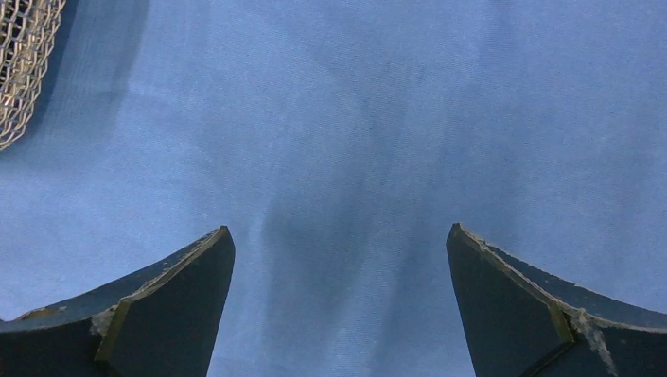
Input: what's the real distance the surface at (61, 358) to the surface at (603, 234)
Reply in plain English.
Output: The real-world distance between the surface at (61, 358) and the surface at (603, 234) is approximately 19 cm.
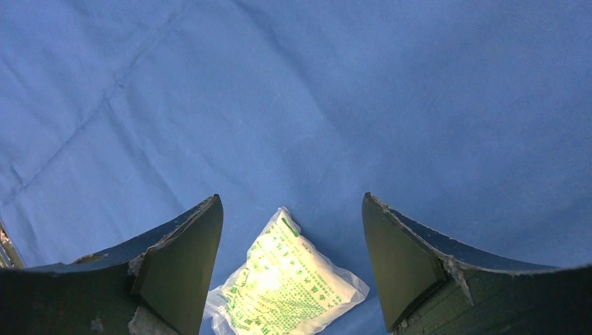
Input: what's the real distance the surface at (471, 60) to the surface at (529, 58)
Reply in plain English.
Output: The real-world distance between the surface at (471, 60) and the surface at (529, 58) is approximately 4 cm.
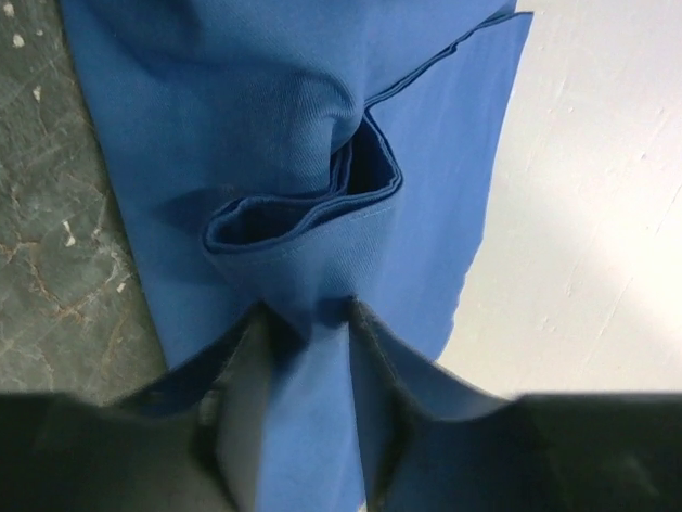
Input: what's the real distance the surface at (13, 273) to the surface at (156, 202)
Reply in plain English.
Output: The real-world distance between the surface at (13, 273) and the surface at (156, 202) is approximately 5 cm.
